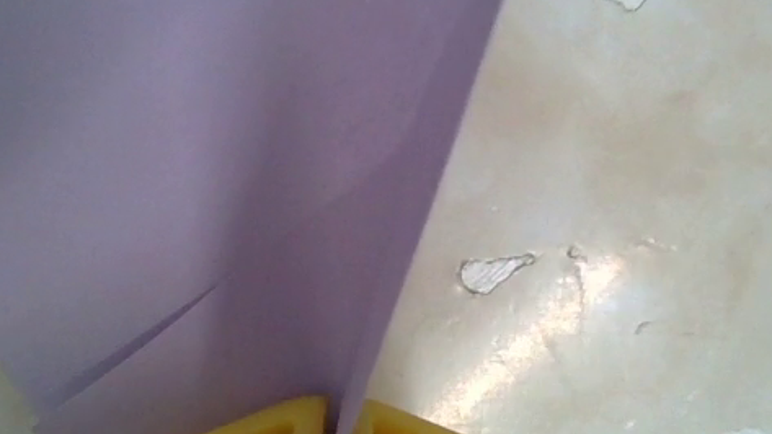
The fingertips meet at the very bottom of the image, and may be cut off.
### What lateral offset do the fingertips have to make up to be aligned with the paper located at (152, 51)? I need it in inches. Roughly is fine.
1 inch to the left or so.

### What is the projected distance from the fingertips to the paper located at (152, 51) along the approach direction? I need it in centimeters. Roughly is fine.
About 2 centimeters, forward only.

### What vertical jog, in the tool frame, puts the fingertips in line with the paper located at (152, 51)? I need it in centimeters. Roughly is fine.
Go 5 centimeters up.

